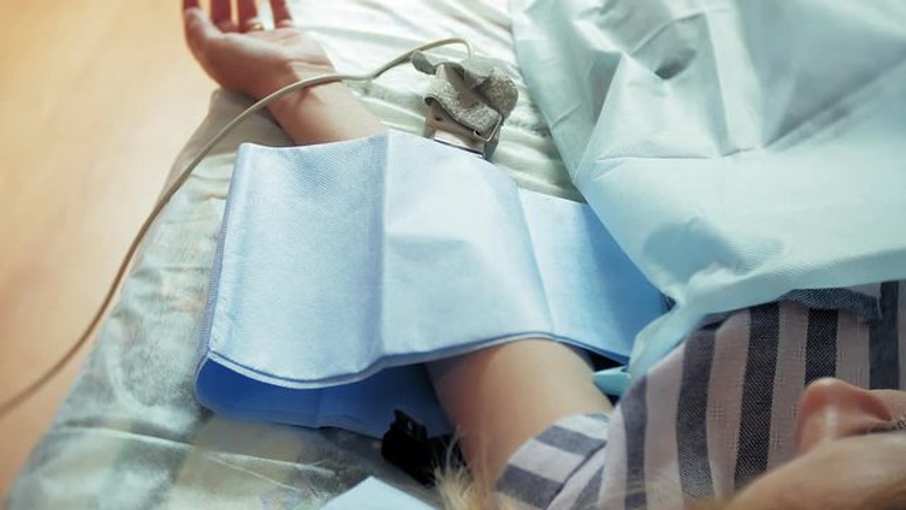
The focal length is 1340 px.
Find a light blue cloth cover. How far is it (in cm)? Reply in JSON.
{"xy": [395, 279], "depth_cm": 88.7}
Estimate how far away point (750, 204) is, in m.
0.860
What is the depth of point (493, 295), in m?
0.882
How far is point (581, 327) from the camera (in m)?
0.918
